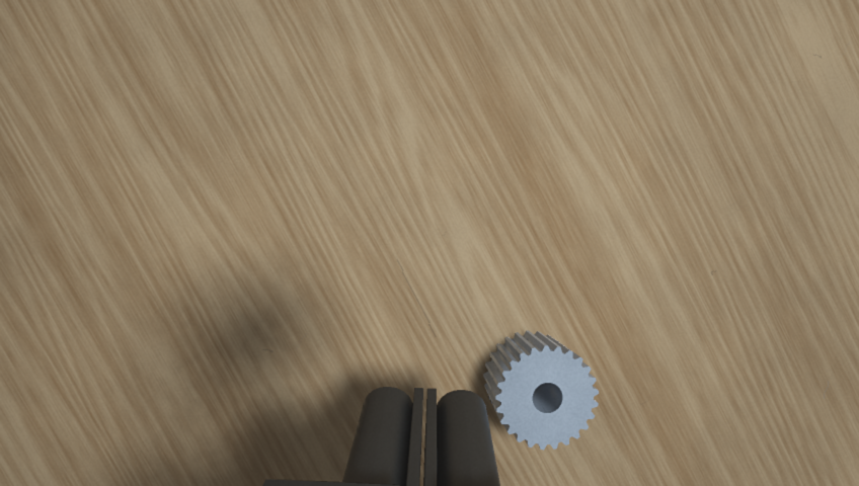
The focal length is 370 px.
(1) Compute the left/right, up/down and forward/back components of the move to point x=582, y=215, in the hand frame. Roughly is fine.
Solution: Right 55 mm / up 42 mm / forward 52 mm
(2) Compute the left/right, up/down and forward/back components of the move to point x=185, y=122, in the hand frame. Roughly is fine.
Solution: Left 80 mm / up 73 mm / forward 50 mm
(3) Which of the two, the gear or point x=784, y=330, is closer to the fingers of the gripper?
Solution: The gear
